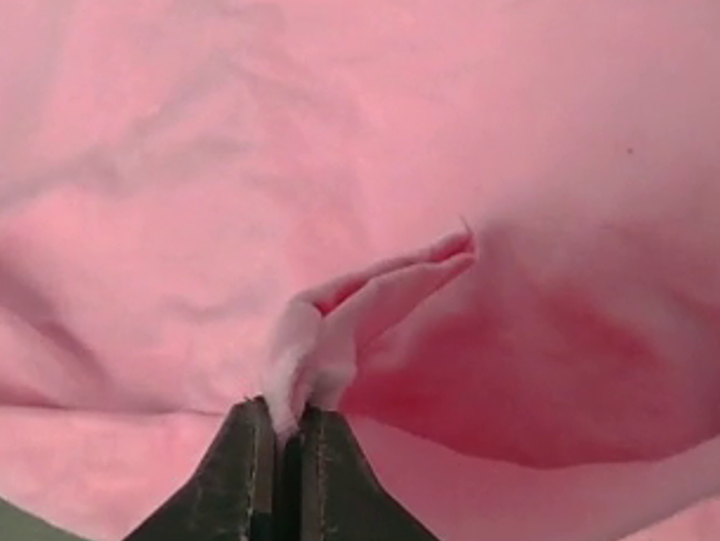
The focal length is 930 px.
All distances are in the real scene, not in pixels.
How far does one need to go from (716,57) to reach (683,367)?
3.47 inches

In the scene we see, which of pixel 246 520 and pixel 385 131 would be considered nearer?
pixel 246 520

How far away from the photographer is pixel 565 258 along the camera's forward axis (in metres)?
0.287

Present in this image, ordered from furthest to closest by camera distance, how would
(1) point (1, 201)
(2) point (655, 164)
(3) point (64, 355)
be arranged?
(1) point (1, 201) > (3) point (64, 355) > (2) point (655, 164)

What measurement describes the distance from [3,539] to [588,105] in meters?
0.364

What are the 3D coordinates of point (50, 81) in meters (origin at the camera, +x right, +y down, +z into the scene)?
(-0.159, -0.097, 0.471)

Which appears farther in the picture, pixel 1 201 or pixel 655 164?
pixel 1 201

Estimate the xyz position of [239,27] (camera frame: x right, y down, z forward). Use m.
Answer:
(-0.051, -0.102, 0.392)

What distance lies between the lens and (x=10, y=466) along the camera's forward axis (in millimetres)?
363

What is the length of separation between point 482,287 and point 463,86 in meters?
0.069

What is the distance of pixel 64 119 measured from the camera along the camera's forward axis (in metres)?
0.460

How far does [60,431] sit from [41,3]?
9.48 inches

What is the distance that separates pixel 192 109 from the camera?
40.5 cm

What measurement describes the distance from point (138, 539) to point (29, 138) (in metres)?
0.431

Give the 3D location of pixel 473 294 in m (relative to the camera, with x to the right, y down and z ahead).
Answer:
(0.036, 0.008, 0.296)

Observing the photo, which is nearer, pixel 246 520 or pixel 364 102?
pixel 246 520

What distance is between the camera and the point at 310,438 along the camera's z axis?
120mm

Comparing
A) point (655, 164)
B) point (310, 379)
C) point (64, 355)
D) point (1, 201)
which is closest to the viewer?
point (310, 379)

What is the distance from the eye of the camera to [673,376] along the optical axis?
0.267 m

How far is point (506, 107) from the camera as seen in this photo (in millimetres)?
304

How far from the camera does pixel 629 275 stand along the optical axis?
276 mm

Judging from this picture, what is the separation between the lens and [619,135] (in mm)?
283

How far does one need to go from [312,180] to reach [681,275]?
0.138 m
